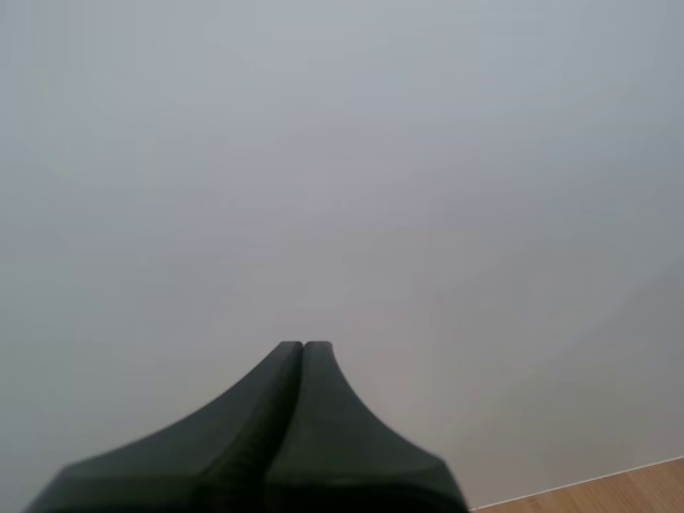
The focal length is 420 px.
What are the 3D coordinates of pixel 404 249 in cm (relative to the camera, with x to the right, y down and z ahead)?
(4.6, -0.5, 34.8)

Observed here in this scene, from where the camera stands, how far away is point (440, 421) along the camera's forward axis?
462 millimetres

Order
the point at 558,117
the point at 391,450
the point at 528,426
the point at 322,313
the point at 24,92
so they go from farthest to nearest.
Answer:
the point at 528,426, the point at 322,313, the point at 558,117, the point at 24,92, the point at 391,450

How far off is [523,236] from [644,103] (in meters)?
0.13

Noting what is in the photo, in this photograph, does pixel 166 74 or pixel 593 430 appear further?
pixel 593 430

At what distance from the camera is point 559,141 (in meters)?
0.32

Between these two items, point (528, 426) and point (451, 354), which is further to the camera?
point (528, 426)

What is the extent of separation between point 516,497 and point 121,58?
2.132ft

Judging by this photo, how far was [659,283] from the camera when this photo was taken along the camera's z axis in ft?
1.31

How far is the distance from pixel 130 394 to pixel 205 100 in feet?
0.93

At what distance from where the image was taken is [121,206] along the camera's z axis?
30.0 cm

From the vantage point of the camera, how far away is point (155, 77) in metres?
0.26

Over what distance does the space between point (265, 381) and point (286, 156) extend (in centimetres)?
23.0

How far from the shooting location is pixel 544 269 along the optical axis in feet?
1.23

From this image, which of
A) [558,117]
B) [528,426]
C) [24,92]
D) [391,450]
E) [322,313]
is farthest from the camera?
[528,426]

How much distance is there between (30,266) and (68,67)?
0.16 m

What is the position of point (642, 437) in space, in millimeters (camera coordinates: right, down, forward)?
(370, 230, 520)

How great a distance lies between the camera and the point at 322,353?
11.7cm

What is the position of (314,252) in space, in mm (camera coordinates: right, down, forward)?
(-28, -2, 339)

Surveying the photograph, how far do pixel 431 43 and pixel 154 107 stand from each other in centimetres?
18.6

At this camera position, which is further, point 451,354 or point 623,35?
point 451,354

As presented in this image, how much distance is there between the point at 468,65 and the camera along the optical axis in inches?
11.11

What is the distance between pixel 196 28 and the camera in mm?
252
